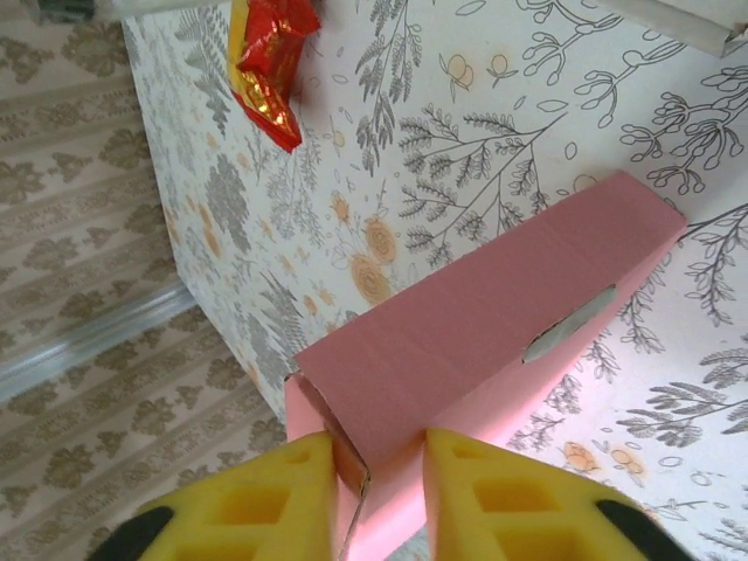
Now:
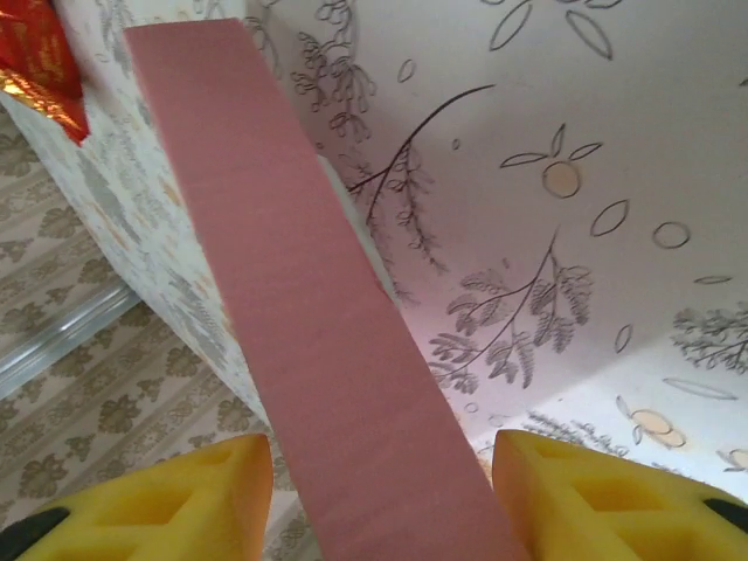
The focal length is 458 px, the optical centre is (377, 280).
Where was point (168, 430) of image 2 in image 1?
[199, 441]
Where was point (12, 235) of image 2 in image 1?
[102, 223]
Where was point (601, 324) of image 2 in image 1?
out of view
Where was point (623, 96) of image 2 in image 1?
out of view
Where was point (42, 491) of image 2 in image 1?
[66, 481]
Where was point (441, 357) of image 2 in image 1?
[658, 405]
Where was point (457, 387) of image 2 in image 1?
[663, 438]
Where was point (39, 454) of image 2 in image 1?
[69, 442]
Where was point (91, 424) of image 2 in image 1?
[125, 421]
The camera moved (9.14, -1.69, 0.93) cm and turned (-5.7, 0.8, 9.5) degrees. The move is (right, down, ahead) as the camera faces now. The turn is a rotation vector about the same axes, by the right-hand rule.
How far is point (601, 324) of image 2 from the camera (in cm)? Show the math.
Match in image 1: out of view, so can't triangulate
Depth by eye ~ 11.1 cm
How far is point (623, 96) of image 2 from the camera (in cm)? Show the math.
Match in image 1: out of view, so can't triangulate
Depth by eye ~ 7.5 cm
